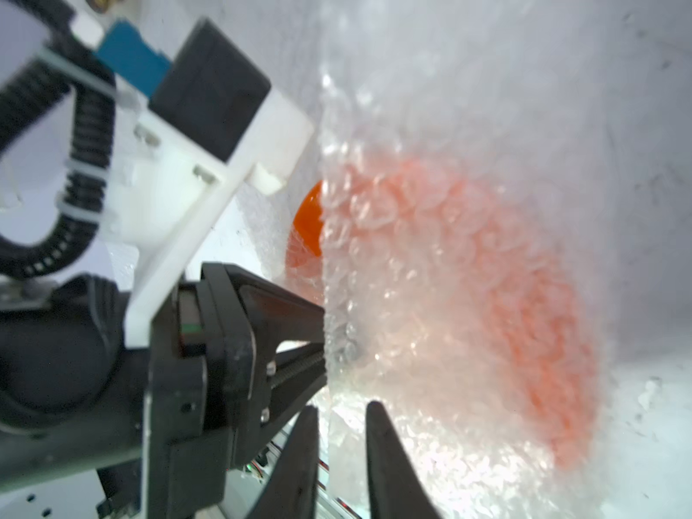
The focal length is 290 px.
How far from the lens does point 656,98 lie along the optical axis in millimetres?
78

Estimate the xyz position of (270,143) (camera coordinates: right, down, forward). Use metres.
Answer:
(-0.024, -0.034, 0.091)

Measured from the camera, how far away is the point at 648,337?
9.4cm

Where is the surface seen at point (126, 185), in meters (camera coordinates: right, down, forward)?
(-0.068, -0.021, 0.088)

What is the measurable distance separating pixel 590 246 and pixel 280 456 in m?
0.11

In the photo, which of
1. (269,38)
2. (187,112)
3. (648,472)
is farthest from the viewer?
(269,38)

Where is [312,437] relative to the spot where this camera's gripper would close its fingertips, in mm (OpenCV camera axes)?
(-7, -5, -16)

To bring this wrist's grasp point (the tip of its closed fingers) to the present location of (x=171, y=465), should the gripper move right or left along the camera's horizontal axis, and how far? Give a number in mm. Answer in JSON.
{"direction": "left", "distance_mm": 49}

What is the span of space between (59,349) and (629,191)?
173 mm

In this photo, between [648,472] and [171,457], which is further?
[648,472]

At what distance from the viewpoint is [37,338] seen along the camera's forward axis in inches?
3.22

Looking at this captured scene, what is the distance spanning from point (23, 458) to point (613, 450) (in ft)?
0.64

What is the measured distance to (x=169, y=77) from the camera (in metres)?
0.08

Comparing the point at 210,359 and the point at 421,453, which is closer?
the point at 210,359

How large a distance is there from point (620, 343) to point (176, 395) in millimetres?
139

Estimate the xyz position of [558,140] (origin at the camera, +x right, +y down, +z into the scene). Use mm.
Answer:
(66, -34, 91)

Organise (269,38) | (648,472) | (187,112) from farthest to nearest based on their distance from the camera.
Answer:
(269,38), (648,472), (187,112)

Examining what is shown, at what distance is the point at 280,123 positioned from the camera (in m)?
0.09

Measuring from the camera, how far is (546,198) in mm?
97

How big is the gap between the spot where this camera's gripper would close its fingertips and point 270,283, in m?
0.06

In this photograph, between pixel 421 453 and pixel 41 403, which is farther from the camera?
pixel 421 453

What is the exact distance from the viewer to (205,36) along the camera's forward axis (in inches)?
3.15

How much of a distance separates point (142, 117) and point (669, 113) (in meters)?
0.14

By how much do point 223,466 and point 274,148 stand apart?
10.0 cm

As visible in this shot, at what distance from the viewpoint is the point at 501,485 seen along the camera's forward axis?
0.13 m

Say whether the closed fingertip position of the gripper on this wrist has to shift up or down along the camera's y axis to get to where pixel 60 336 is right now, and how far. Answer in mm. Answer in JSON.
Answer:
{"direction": "up", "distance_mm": 29}

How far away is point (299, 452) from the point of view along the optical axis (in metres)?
0.07
